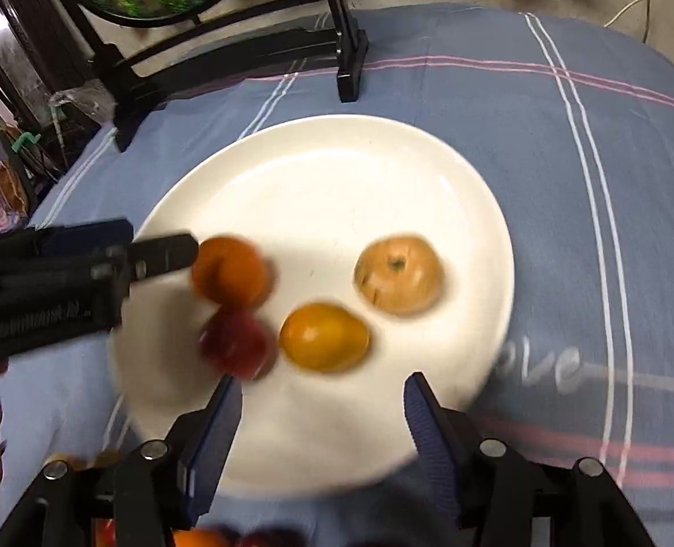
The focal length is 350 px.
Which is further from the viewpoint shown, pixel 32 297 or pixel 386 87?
pixel 386 87

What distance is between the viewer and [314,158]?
0.257 m

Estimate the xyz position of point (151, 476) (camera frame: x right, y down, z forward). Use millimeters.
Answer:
(-40, 44, 59)

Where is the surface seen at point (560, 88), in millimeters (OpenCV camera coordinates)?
(204, -171, 243)

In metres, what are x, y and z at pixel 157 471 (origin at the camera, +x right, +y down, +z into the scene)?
(-0.040, 0.044, 0.062)

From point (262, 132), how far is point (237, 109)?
0.136 metres

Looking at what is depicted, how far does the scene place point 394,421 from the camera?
15.2cm

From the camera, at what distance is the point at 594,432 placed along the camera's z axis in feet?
0.417

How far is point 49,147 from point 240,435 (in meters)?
1.889

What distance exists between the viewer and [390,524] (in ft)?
0.445

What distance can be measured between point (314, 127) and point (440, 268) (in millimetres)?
154

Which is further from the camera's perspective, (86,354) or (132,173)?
(132,173)

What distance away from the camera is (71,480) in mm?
52

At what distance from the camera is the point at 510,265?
156 millimetres

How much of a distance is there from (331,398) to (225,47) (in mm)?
415

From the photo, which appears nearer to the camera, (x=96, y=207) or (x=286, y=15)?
(x=96, y=207)

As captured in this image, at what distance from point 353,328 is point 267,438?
0.075 m

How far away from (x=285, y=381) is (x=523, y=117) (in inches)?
10.44

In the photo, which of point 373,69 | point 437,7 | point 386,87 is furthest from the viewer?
point 437,7

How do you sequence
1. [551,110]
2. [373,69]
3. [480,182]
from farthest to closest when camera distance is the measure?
[373,69], [551,110], [480,182]

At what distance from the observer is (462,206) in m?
0.193

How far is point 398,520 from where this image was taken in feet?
0.446

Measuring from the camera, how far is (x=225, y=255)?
0.188 meters
